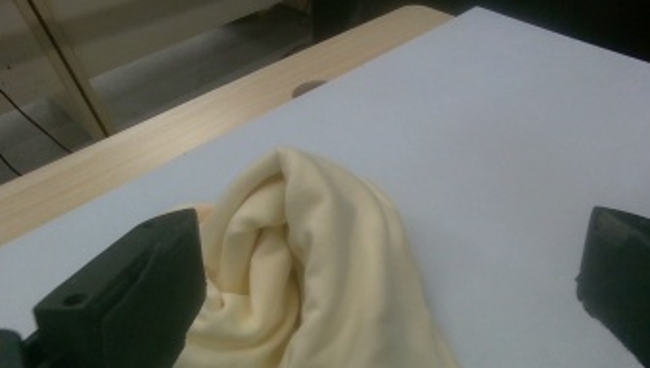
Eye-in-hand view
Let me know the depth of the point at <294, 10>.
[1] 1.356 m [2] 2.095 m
[2]
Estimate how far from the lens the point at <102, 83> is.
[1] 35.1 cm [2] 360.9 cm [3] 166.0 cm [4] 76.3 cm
[3]
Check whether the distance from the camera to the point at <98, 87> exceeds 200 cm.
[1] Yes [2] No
[2]
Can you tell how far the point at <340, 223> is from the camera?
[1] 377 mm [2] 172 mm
[2]
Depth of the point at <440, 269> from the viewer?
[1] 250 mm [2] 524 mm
[1]
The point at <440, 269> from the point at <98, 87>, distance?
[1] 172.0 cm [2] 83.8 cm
[1]
